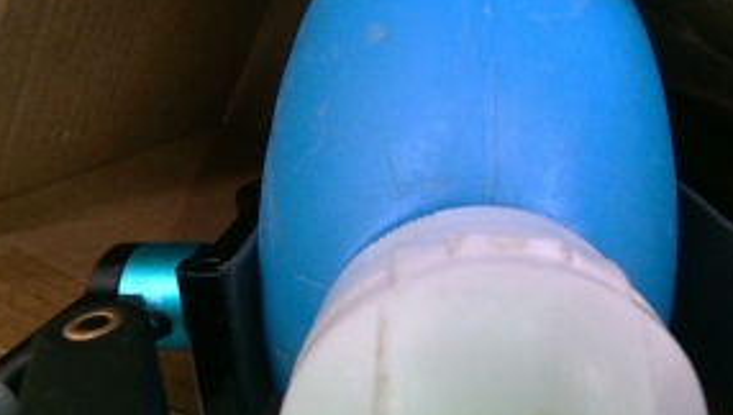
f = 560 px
The camera is separated from the blue bottle at column 465, row 121 by 2.5 inches.
From the viewpoint of this photo, the point at column 554, row 203 is 2.5 inches away.
For the point at column 44, row 73 versus the point at column 372, row 157, the deeper object is the point at column 44, row 73.
Measured from the camera, the white cap at column 490, row 382 is 1.9 inches away.
